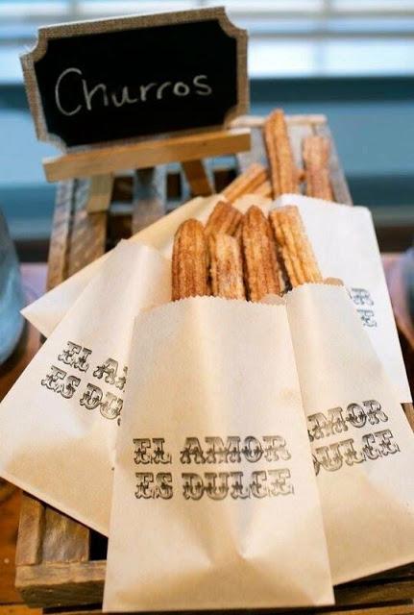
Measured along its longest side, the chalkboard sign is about 0.154 m.
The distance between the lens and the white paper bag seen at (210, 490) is 0.581 m.
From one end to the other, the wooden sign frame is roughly 0.151 m.
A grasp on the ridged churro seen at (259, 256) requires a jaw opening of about 0.021 m.
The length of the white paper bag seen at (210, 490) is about 0.173 m.
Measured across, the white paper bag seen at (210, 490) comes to 0.111 m.
